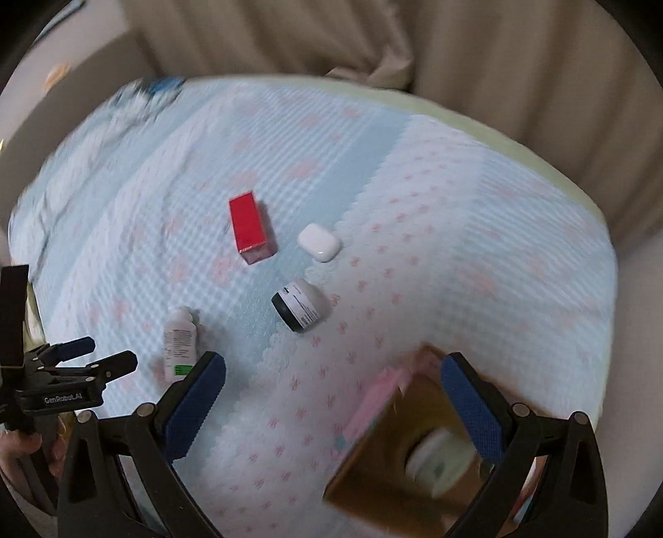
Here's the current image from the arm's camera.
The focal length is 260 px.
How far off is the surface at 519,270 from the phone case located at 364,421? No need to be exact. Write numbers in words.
not found
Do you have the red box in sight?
yes
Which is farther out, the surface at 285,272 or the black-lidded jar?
the surface at 285,272
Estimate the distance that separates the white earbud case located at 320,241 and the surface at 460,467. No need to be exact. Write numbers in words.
three hundred thirty millimetres
